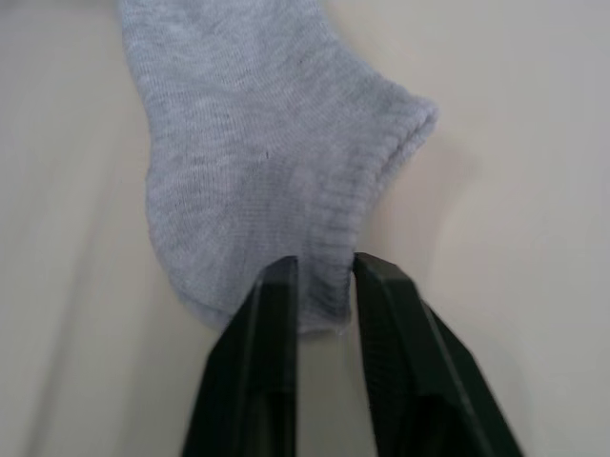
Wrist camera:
less depth (the spot at pixel 256,38 vs the spot at pixel 133,383): spot at pixel 133,383
farther from viewpoint the spot at pixel 190,254 vs the spot at pixel 493,407: spot at pixel 190,254
the spot at pixel 440,282 camera range (m): 0.101
the spot at pixel 345,188 range from camera (m): 0.099
viewer distance to the spot at pixel 368,77 (m): 0.117
distance the spot at pixel 368,77 to the spot at pixel 133,383 (m): 0.122
